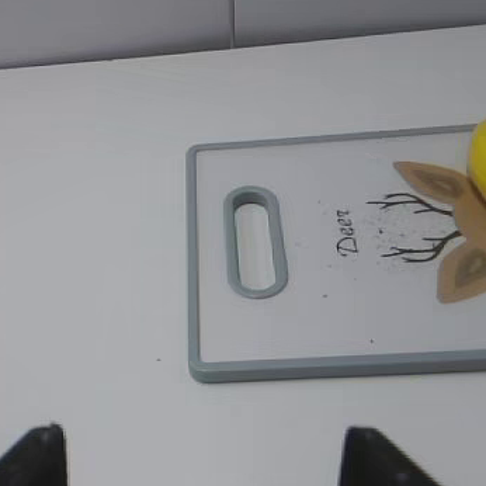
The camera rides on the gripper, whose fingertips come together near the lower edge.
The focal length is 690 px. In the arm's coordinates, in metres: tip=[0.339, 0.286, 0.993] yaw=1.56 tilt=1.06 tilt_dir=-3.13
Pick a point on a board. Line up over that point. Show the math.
Board: pixel (353, 360)
Going straight down, the gripper lands: below the picture
Gap right in the picture: about 0.088 m
Gap up in the picture: about 0.185 m
Picture right, in the arm's axes = (cos(yaw), sin(yaw)) = (cos(1.56), sin(1.56)) = (0.011, 1.000)
Picture up, in the arm's axes = (-sin(yaw), cos(yaw)) = (-1.000, 0.011)
Move = gap right * picture right + gap up * picture up = 0.088 * (0.011, 1.000) + 0.185 * (-1.000, 0.011) = (-0.184, 0.090) m
New position = tip + move = (0.339, 0.286) + (-0.184, 0.090) = (0.155, 0.376) m
Length of the move = sqrt((-0.184)^2 + 0.090^2) = 0.205 m
Already lined up (within 0.02 m)? 0.205 >= 0.02, so no
